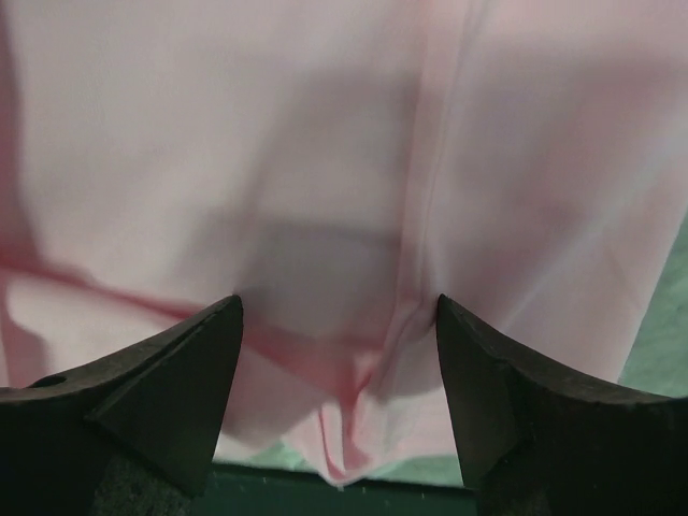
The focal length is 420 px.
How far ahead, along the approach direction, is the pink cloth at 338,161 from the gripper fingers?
Roughly 1 inch
